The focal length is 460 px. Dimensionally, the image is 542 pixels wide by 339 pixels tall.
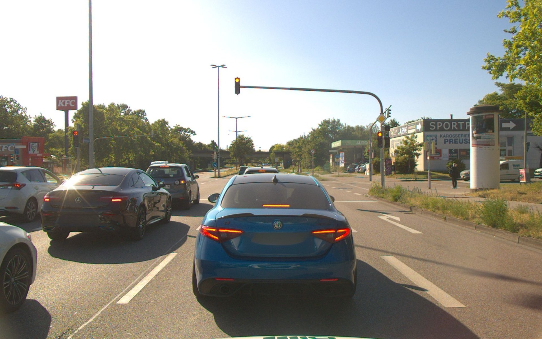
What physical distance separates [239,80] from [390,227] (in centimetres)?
1465

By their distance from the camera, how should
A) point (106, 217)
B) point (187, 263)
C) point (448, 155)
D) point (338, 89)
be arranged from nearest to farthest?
point (187, 263) < point (106, 217) < point (338, 89) < point (448, 155)

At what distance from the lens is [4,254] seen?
4.48m

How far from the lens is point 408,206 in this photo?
17.7 m

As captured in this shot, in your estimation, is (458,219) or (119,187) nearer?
(119,187)

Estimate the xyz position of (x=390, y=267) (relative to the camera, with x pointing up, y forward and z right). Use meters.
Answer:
(-1.48, 6.99, 1.77)

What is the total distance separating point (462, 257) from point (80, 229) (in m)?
6.90

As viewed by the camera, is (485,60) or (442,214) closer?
(442,214)

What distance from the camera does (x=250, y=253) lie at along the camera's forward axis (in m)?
4.57

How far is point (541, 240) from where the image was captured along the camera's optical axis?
30.4 ft

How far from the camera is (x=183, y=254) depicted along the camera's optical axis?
794 centimetres

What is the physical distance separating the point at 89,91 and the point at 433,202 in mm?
19219

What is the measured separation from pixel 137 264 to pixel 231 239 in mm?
3165

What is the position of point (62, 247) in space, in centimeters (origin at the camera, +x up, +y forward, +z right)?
(-146, 861, -402)

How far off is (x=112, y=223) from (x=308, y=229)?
5178 mm

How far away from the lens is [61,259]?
294 inches

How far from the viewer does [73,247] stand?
8.73m

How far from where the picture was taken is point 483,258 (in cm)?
796

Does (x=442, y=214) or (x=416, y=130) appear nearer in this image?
(x=442, y=214)

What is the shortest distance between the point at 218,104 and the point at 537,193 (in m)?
48.2

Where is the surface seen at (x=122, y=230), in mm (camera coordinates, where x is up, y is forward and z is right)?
(-1144, 8616, -2881)

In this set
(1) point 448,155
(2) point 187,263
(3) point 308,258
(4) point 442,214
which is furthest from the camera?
(1) point 448,155

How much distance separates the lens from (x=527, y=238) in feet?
32.0
